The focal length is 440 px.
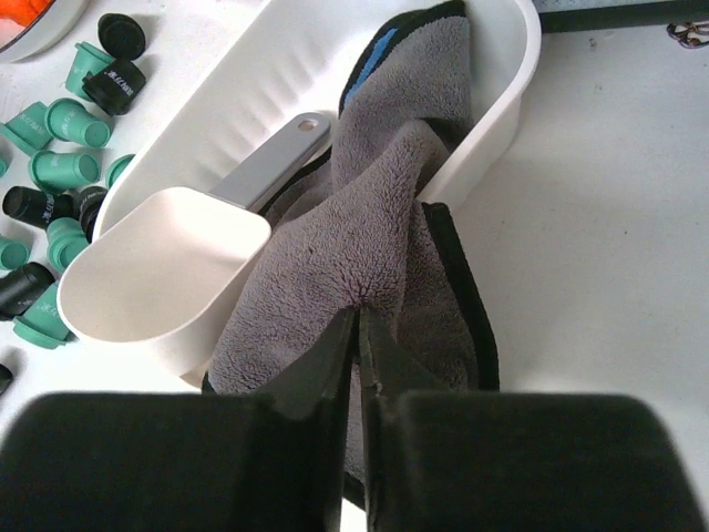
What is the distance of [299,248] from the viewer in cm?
16.9

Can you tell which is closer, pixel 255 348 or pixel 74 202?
pixel 255 348

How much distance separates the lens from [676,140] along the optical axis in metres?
0.214

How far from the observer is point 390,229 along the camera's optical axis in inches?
6.26

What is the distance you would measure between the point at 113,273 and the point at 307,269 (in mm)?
98

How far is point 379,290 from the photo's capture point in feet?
0.497

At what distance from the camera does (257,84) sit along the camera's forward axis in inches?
10.75

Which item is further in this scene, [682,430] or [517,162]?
[517,162]

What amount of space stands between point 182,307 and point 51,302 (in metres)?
0.154

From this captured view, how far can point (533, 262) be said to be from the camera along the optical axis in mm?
222

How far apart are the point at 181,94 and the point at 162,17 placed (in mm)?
99

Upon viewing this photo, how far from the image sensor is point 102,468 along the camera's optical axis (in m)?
0.031

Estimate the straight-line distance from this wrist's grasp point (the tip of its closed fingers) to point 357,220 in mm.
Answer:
40

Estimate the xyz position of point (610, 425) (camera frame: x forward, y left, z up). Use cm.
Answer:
(3.2, -1.9, -1.2)

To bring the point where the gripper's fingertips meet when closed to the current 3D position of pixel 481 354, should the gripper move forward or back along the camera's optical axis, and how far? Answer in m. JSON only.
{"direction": "forward", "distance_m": 0.028}

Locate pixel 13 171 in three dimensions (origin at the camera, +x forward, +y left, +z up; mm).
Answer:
(405, 323, 92)

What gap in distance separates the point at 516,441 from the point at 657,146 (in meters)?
0.243

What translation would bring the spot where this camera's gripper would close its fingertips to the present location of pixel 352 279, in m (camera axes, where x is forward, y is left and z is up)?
(0.004, -0.004, 0.014)

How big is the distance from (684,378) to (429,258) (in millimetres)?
127

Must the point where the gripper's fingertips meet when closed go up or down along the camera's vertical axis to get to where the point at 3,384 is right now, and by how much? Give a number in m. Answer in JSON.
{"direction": "down", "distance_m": 0.068}

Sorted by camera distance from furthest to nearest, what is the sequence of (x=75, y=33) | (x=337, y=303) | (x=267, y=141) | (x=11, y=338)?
1. (x=75, y=33)
2. (x=11, y=338)
3. (x=267, y=141)
4. (x=337, y=303)

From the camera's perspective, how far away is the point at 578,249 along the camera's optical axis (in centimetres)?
21.6

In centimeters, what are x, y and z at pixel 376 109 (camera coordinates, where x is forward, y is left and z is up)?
(21.8, -0.9, 8.0)

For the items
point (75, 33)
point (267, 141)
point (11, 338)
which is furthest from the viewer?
point (75, 33)

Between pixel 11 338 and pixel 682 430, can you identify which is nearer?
pixel 682 430

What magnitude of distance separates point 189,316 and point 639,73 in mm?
265

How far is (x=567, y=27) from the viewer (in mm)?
216
